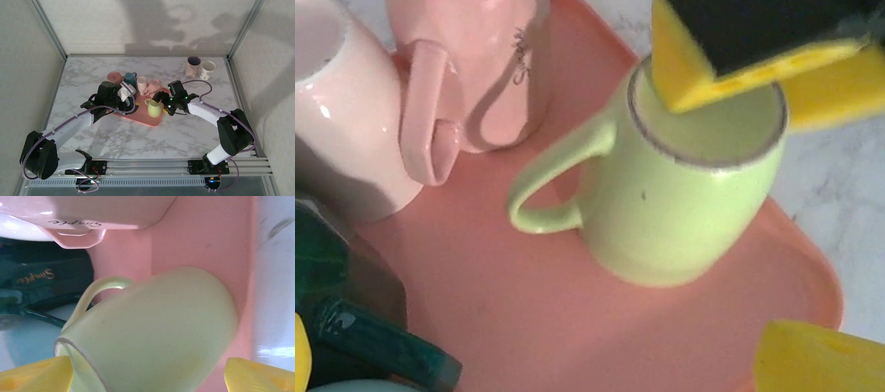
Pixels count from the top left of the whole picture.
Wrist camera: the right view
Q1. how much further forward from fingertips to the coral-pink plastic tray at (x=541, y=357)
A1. Estimated 4.0 inches.

